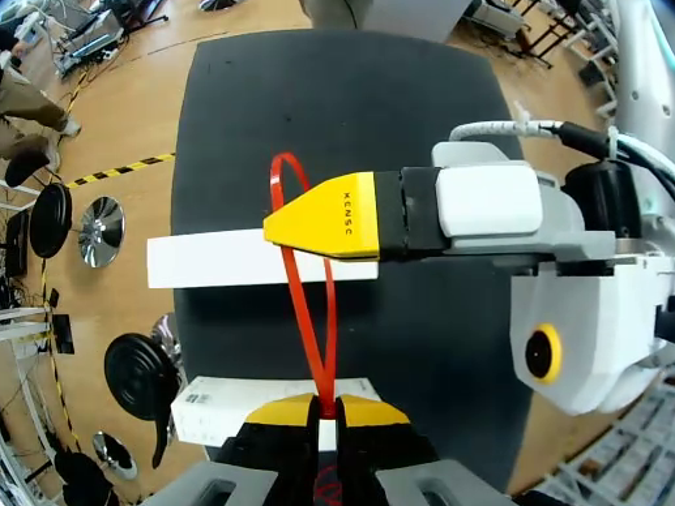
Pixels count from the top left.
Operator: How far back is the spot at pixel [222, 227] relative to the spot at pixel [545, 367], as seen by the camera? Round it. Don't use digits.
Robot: Thirty-one centimetres
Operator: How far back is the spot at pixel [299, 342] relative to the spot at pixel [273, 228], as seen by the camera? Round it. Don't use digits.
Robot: Thirty centimetres
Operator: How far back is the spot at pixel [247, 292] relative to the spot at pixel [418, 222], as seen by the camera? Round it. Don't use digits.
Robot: Thirty-two centimetres
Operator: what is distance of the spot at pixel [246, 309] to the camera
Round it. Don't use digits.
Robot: Thirty-nine centimetres
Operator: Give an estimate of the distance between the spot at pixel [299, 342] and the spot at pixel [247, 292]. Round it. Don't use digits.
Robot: Eleven centimetres
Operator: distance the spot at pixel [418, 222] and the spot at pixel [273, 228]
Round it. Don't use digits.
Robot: Five centimetres
